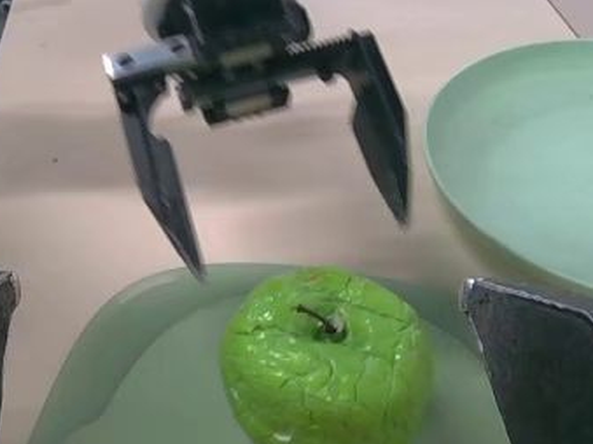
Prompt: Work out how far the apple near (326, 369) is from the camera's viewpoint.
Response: ~22.6 cm

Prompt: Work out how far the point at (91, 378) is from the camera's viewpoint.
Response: ~27.6 cm

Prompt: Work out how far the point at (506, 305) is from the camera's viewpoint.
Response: ~9.4 cm

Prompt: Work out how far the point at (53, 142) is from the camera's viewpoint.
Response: ~39.5 cm

